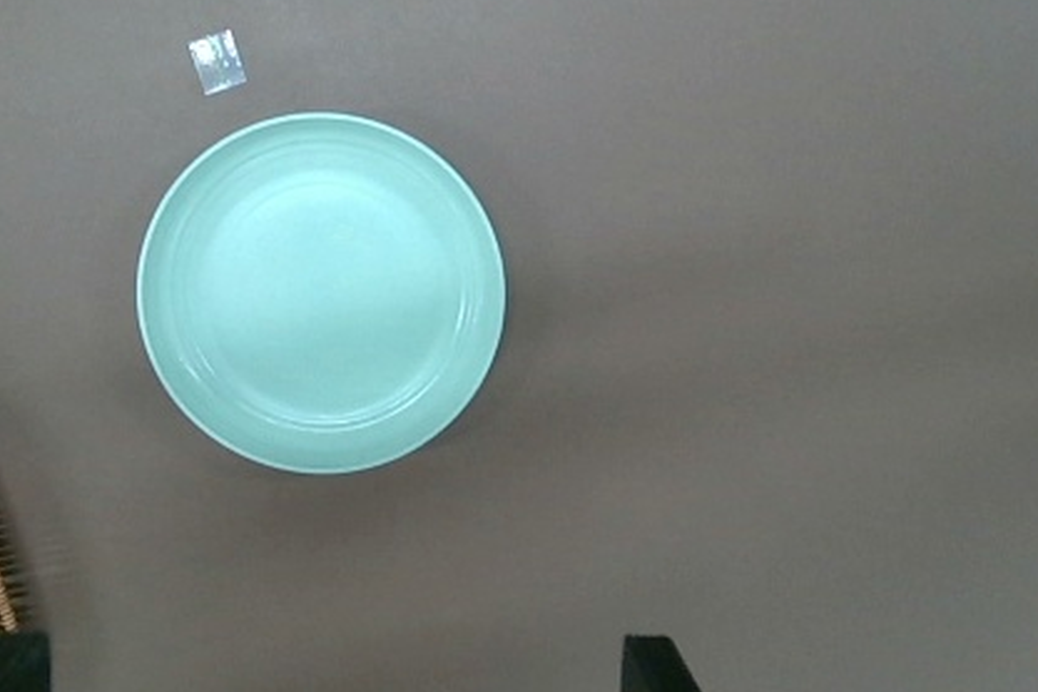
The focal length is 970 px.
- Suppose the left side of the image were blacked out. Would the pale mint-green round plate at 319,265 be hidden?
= yes
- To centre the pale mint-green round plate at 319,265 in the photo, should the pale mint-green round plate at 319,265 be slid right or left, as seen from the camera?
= right
